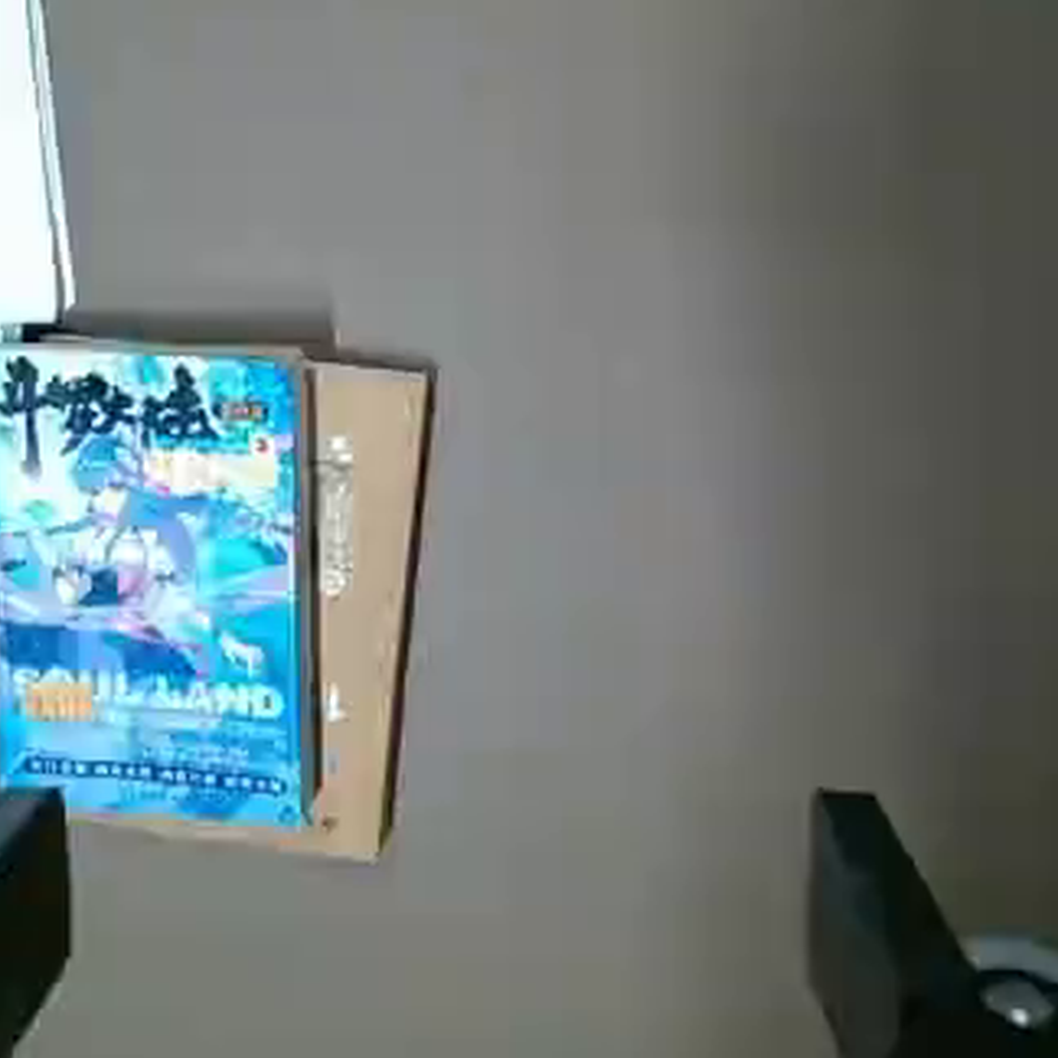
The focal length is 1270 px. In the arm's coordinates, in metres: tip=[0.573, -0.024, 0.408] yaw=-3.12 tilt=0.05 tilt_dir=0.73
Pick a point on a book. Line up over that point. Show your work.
Book: pixel (142, 488)
Spot straight below the gripper: (546, 368)
Error right in the image ≈ -0.171 m
Error up in the image ≈ -0.047 m
Image right, in the arm's axes = (cos(yaw), sin(yaw)) = (cos(-3.12), sin(-3.12)) = (-1.000, -0.022)
Image up, in the arm's axes = (-sin(yaw), cos(yaw)) = (0.022, -1.000)
Move = error right × image right + error up × image up = -0.171 × (-1.000, -0.022) + (-0.047) × (0.022, -1.000) = (0.170, 0.051) m
Goal = tip + move = (0.573, -0.024) + (0.170, 0.051) = (0.743, 0.027) m
Length of the move = √(0.170² + 0.051²) = 0.177 m
Lined up already (within 0.02 m)? 0.177 ≥ 0.02, so no
